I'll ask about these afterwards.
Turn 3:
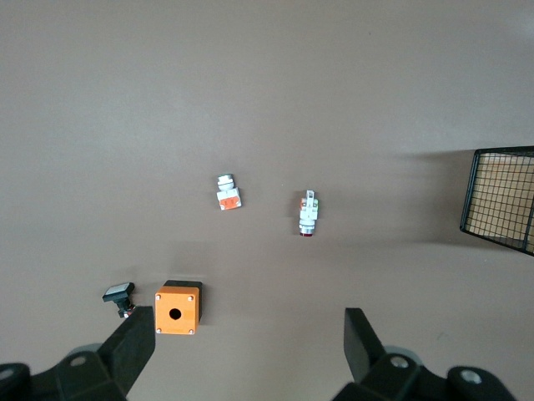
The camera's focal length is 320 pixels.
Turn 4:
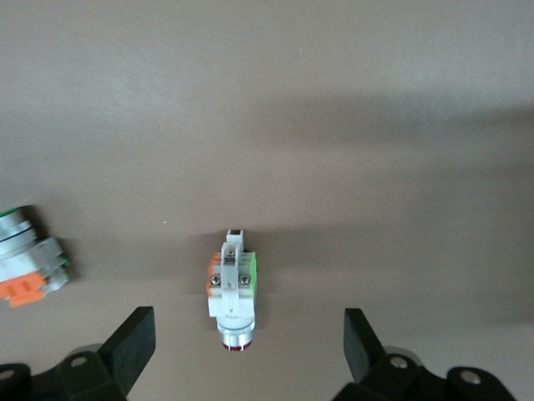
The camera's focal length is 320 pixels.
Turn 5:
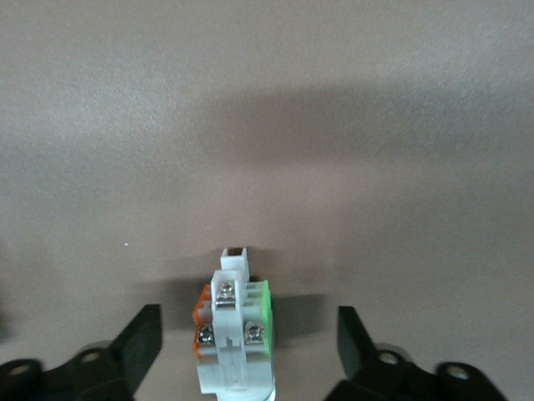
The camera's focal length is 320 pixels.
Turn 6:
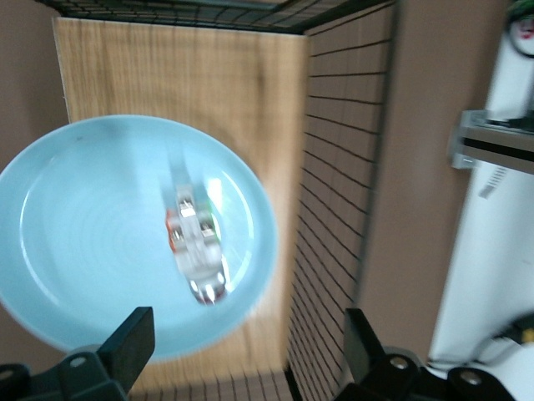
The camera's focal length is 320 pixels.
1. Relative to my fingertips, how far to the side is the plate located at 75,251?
Left by 11.9 cm
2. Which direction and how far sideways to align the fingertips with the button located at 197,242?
Left by 3.8 cm
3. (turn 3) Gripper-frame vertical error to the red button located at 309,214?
Up by 0.8 cm
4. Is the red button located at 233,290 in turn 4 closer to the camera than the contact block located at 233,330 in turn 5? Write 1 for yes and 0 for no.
0
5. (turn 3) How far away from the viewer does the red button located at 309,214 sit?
57.9 cm
